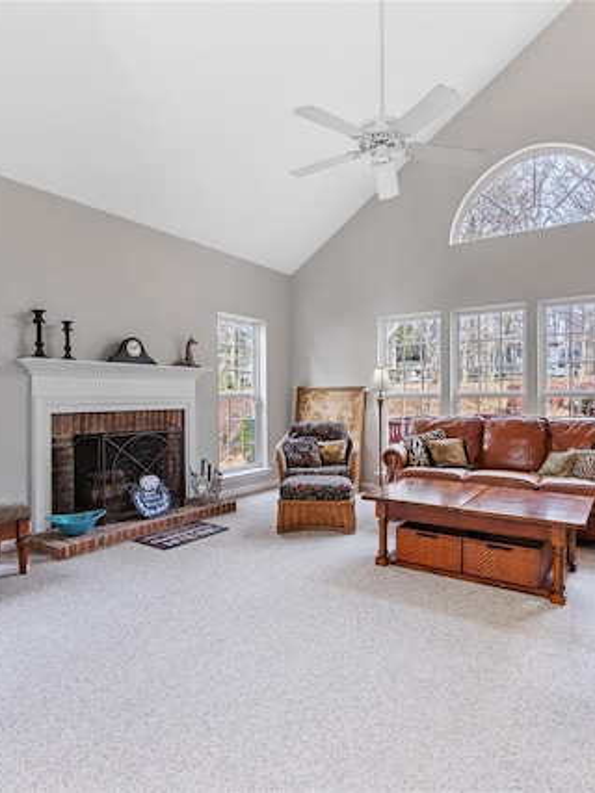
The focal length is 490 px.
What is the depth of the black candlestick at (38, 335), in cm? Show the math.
Edges: (37, 308), (37, 357)
Actual size ≈ 38.8 cm
Size in pixels = 357 - 308 = 49 px
Distance from the camera = focal length * actual size / size in pixels = 490 * 38.8 / 49 = 388.0 cm
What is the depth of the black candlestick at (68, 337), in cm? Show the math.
Edges: (67, 319), (68, 359)
Actual size ≈ 33.1 cm
Size in pixels = sqrt((68 - 67)^2 + (359 - 319)^2) = 40 px
Distance from the camera = focal length * actual size / size in pixels = 490 * 33.1 / 40 = 405.5 cm
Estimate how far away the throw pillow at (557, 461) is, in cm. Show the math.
Edges: (537, 472), (576, 450)
Actual size ≈ 38.4 cm
Size in pixels = sqrt((576 - 537)^2 + (472 - 450)^2) = 45 px
Distance from the camera = focal length * actual size / size in pixels = 490 * 38.4 / 45 = 418.1 cm
